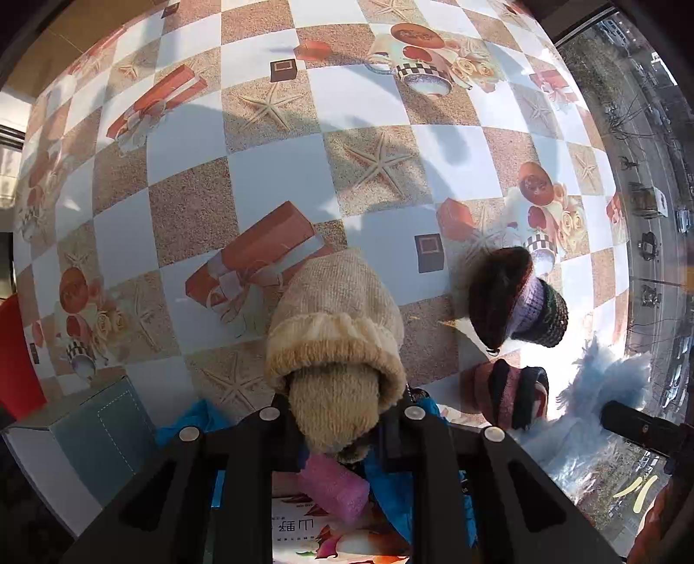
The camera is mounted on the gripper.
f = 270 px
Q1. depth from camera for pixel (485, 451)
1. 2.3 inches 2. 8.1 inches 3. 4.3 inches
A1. 1

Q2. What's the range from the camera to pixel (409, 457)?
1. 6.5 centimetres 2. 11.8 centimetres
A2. 1

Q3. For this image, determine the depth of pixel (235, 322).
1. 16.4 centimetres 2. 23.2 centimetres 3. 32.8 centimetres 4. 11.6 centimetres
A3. 1

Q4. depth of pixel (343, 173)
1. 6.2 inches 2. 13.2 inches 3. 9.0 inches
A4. 1

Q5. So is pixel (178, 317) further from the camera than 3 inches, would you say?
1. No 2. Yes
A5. 2

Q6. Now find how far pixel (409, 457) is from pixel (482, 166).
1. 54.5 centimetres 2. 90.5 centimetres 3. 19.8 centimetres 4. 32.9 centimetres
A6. 3

